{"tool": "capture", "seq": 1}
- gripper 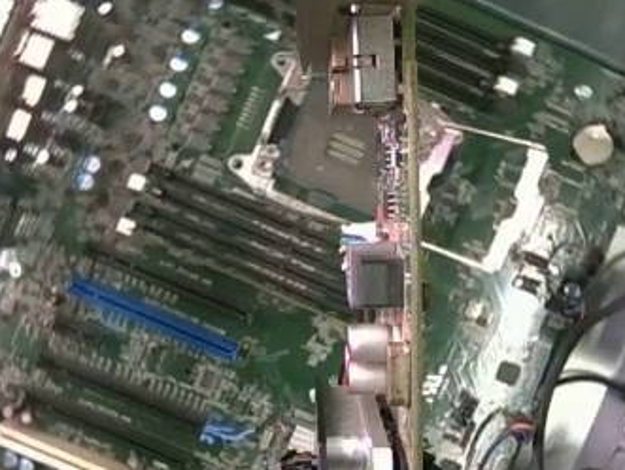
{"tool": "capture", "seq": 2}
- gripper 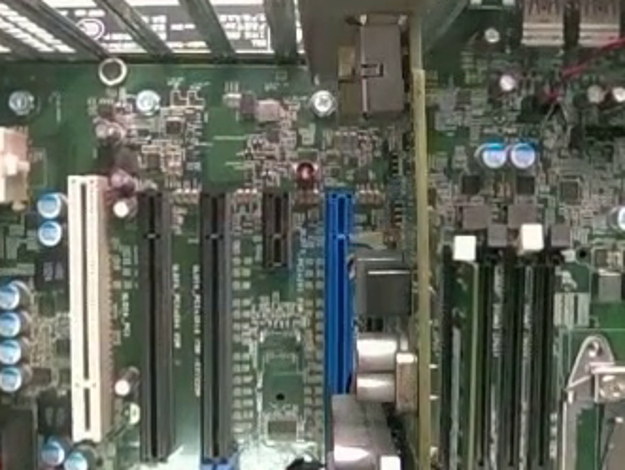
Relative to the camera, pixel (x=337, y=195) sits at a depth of 24.4 cm.
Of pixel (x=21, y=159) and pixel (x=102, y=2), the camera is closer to pixel (x=102, y=2).
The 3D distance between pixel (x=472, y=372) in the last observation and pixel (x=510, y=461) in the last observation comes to 3.4 cm.
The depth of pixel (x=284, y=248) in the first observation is 37.3 cm.
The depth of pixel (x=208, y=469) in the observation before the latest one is 37.5 cm.
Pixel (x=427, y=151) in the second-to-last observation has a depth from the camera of 36.7 cm.
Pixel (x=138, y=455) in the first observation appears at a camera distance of 37.4 cm.
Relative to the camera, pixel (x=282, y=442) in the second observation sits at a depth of 25.1 cm.
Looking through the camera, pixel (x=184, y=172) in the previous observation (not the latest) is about 37.2 cm away.
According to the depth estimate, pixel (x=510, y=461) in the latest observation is 25.0 cm from the camera.
